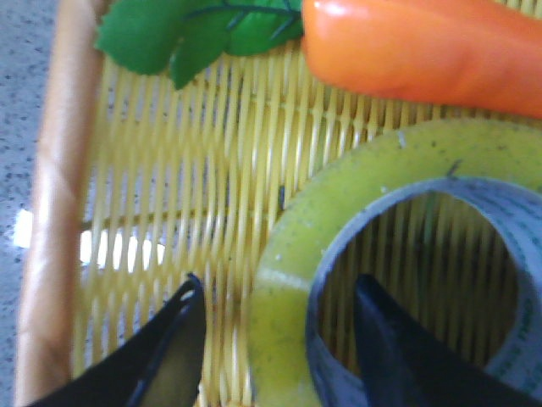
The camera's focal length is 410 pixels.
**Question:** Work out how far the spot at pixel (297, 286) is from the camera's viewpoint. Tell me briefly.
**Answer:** The z-distance from the camera to the spot at pixel (297, 286) is 11.0 cm.

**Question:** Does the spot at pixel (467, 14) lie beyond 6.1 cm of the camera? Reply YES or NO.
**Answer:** YES

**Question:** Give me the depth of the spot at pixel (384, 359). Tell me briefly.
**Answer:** The distance from the camera to the spot at pixel (384, 359) is 8.3 cm.

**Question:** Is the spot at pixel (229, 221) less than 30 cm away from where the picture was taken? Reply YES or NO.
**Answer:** YES

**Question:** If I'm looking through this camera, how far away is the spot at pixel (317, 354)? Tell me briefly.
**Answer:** Along the camera's viewing axis, the spot at pixel (317, 354) is 11.7 cm out.

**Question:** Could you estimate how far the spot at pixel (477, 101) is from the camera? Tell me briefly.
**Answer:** The range from the camera to the spot at pixel (477, 101) is 13.7 cm.

